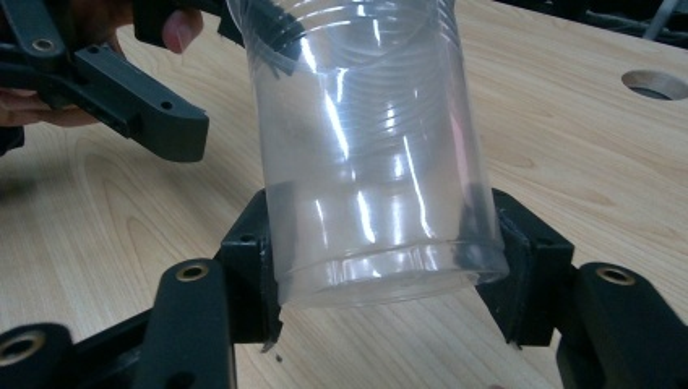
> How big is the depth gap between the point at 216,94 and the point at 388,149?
25.7 centimeters
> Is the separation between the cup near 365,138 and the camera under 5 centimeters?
no
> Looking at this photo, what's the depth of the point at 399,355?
16.3 centimeters
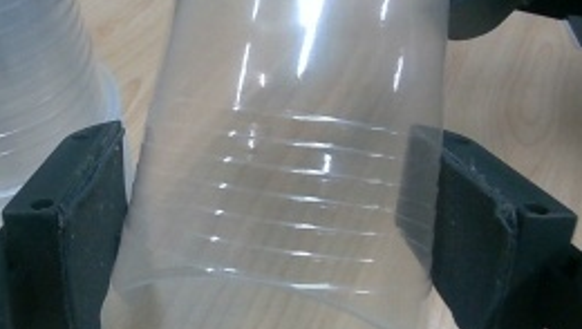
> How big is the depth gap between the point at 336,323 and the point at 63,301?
12.8 centimeters
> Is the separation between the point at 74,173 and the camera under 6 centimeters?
no
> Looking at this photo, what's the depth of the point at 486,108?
31.2 centimeters
